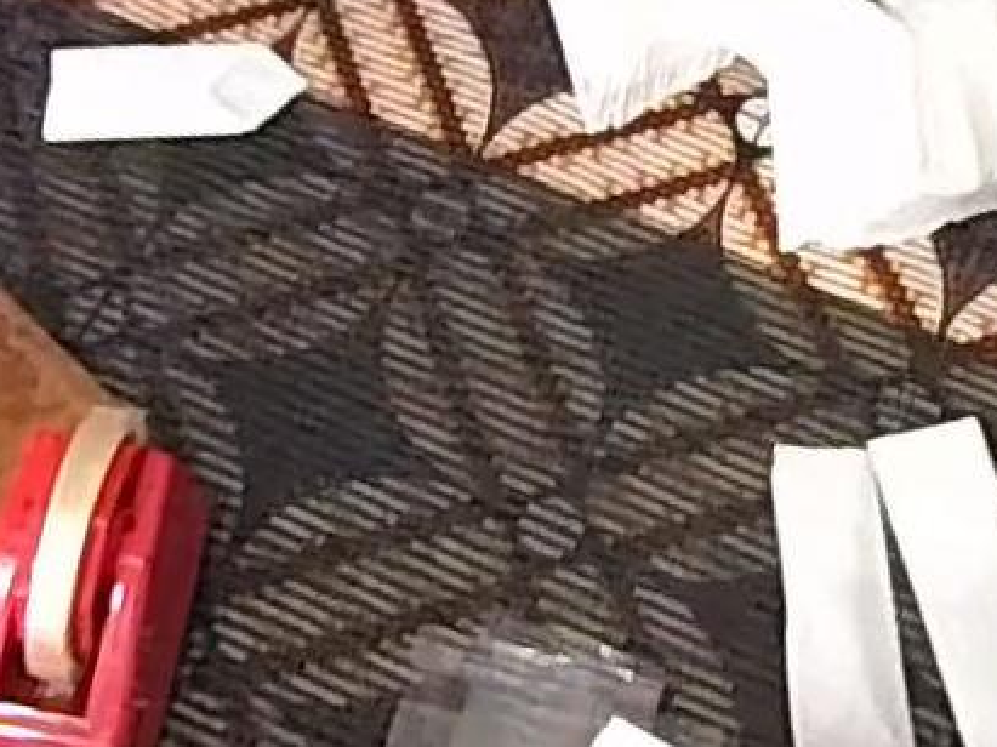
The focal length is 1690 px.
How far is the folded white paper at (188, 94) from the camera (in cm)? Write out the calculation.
Opposite edges: (44, 96), (305, 86)
True size ≈ 11.7 cm
Apparent size = √((305 - 44)² + (96 - 86)²) = 261 px
Depth = focal length · true size / apparent size = 1690 · 11.7 / 261 = 75.8 cm
